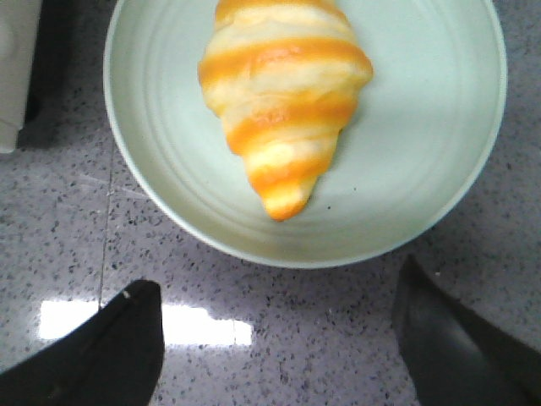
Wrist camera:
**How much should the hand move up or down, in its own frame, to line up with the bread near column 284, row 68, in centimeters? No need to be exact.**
6 cm up

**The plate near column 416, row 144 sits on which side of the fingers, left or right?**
Right

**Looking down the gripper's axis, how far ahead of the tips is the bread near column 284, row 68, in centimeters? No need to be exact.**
Approximately 9 cm

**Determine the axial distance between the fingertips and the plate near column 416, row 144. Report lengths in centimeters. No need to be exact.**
Approximately 12 cm

